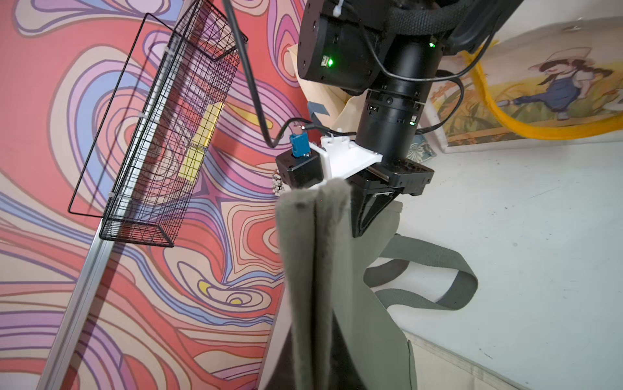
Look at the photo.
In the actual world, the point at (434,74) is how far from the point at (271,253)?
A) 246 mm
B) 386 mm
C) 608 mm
C
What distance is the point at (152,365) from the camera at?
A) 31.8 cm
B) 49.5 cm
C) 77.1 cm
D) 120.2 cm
B
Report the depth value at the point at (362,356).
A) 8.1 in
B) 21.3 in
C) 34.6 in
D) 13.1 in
A
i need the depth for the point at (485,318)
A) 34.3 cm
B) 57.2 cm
A
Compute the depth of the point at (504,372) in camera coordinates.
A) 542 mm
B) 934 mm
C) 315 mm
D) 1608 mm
C
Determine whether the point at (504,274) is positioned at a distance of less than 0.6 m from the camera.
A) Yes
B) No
A
